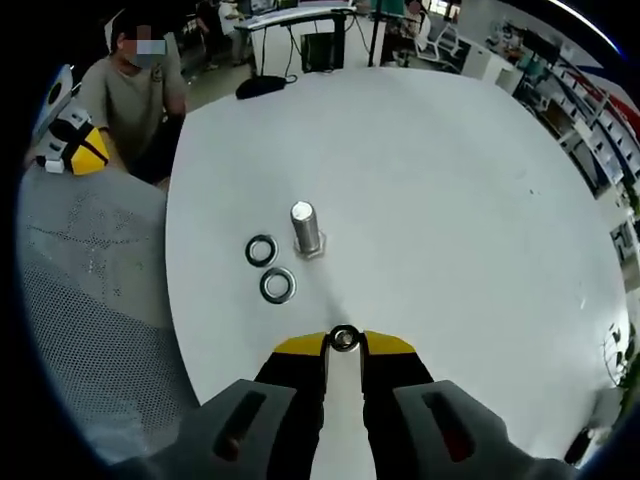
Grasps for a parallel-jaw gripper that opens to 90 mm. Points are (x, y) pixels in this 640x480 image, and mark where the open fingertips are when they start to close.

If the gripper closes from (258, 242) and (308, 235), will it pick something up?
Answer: No

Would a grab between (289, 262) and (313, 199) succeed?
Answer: Yes

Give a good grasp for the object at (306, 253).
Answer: [[280, 233], [332, 226]]

